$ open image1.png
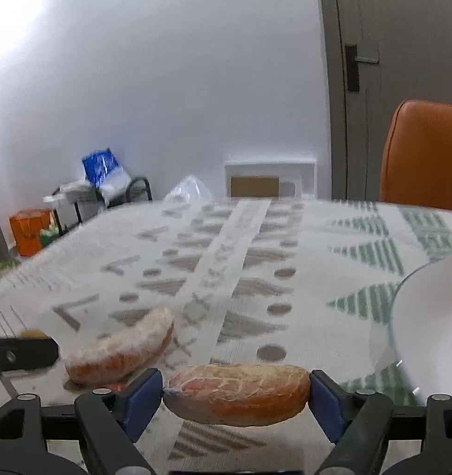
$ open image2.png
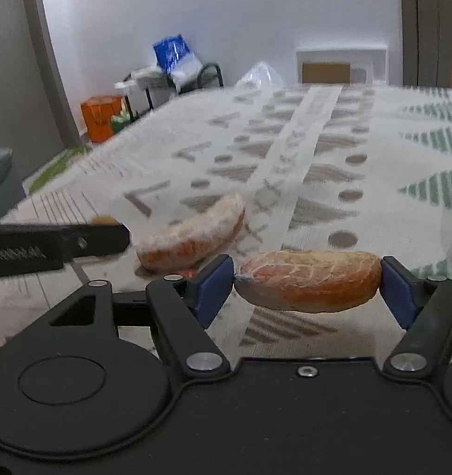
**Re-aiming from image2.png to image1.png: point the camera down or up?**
up

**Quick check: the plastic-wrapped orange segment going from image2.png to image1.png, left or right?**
left

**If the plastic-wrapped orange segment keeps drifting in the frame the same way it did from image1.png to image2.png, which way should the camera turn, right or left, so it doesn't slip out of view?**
right

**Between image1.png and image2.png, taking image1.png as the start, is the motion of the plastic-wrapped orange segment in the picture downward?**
no

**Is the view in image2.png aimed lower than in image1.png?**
yes

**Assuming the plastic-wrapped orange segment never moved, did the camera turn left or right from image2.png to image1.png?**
right

